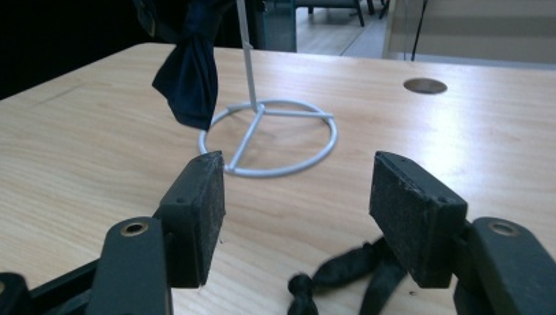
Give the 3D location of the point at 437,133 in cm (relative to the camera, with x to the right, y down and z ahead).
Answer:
(15.1, -2.3, 28.3)

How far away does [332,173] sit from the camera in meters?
0.246

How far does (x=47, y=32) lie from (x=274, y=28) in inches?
41.75

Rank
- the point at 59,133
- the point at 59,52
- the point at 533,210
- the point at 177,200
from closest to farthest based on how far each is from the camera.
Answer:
the point at 177,200, the point at 533,210, the point at 59,133, the point at 59,52

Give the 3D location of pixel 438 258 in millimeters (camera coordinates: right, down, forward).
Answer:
(39, 25, 73)

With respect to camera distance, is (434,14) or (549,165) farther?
(434,14)

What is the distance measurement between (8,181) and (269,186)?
0.240 meters

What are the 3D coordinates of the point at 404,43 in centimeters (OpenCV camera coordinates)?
(57.0, -51.5, 134.3)

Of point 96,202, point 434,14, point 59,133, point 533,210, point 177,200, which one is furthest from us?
point 434,14

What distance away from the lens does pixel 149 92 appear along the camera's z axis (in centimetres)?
40.5

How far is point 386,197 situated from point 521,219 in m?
0.170

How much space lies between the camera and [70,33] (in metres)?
1.064

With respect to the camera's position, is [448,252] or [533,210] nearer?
[448,252]

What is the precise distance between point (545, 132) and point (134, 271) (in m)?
0.353

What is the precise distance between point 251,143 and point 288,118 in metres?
0.057

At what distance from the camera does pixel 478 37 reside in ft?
4.026

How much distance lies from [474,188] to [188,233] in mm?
228

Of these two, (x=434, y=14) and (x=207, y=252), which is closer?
(x=207, y=252)

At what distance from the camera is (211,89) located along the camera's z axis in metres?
0.158

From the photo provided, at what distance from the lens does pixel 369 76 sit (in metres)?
0.400

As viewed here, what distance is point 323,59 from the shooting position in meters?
0.463

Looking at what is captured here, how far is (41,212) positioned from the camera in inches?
9.13

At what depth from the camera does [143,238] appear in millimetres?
61
